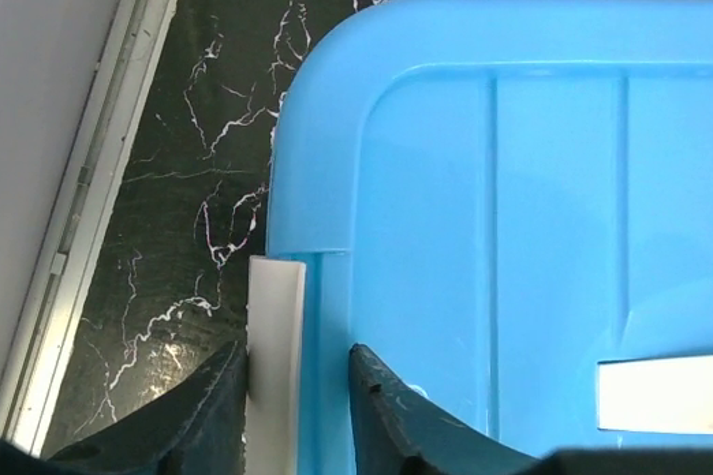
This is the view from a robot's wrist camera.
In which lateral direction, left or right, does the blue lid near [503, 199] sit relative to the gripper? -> Right.
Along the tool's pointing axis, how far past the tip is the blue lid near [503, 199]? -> 4.2 cm.
